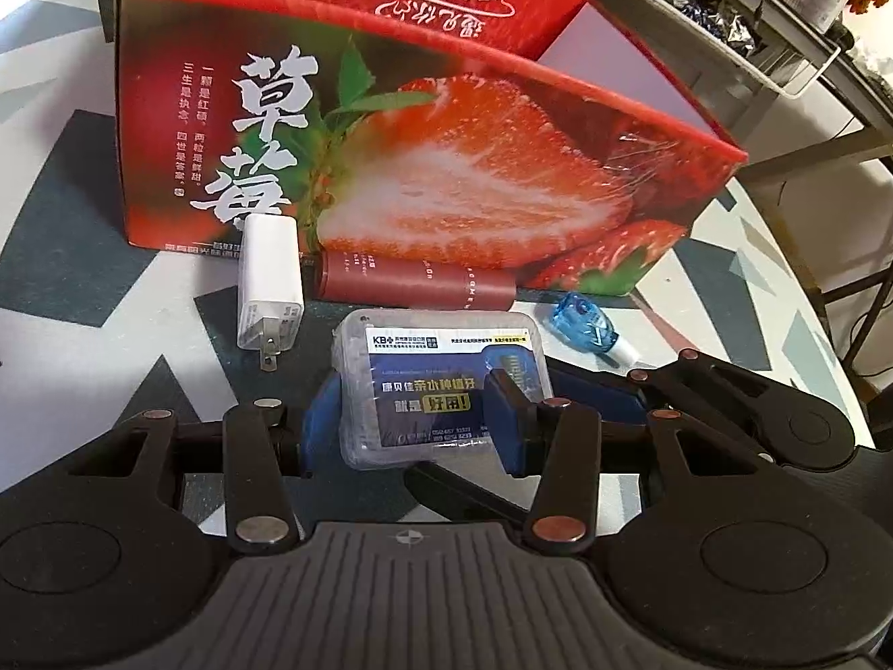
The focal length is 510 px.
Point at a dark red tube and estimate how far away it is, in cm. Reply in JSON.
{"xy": [416, 281], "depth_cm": 23.2}
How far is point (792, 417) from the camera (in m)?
0.14
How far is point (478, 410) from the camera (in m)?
0.16
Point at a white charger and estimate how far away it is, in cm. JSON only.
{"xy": [269, 281], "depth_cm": 18.8}
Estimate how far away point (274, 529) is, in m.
0.06
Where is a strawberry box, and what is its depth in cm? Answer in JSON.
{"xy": [420, 142], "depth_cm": 19.4}
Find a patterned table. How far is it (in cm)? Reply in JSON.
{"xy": [48, 346], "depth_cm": 16.7}
